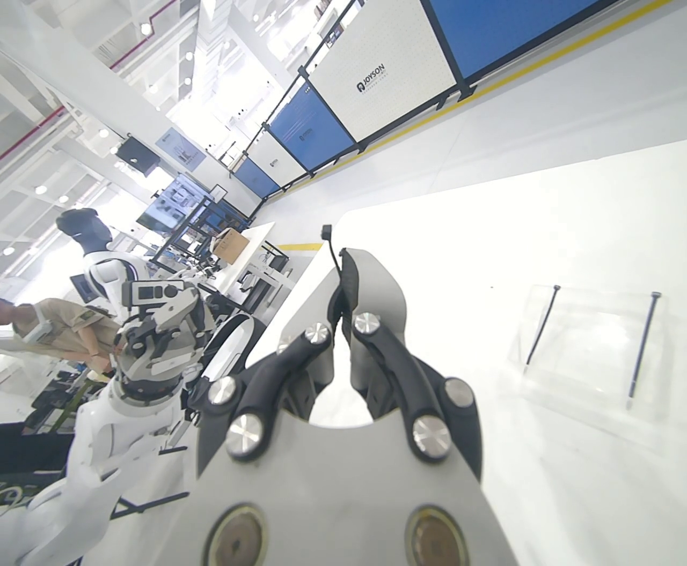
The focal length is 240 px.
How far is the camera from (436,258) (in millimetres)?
445

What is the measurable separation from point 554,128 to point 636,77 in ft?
1.140

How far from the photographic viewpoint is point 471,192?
47.2cm

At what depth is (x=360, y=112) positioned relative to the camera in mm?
2608

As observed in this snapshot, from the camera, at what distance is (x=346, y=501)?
0.049 m

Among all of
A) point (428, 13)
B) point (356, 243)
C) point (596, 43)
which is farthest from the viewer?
point (428, 13)

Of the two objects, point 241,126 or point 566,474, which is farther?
point 241,126

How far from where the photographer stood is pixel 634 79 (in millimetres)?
1127

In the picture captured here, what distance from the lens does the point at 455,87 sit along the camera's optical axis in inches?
80.02

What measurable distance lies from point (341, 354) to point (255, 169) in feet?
15.986

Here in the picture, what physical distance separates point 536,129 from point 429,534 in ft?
6.048

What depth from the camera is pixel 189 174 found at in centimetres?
373.6

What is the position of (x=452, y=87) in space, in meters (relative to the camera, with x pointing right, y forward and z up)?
(0.787, 2.043, 1.525)

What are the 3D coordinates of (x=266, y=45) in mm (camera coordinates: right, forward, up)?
(-1694, 4307, 3953)

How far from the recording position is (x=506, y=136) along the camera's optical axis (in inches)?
58.83

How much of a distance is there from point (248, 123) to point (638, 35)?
203.56 inches

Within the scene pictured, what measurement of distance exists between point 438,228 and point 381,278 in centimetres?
41.5

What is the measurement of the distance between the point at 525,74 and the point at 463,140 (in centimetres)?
58.3

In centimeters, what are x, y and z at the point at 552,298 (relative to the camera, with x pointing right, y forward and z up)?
(22.2, 27.7, -3.9)

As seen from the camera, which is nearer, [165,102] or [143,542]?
[143,542]

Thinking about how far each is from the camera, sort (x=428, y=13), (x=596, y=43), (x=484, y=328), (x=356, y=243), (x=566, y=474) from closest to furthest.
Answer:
(x=566, y=474)
(x=484, y=328)
(x=356, y=243)
(x=596, y=43)
(x=428, y=13)

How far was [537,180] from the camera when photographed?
38.6 cm

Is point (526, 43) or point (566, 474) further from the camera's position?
point (526, 43)
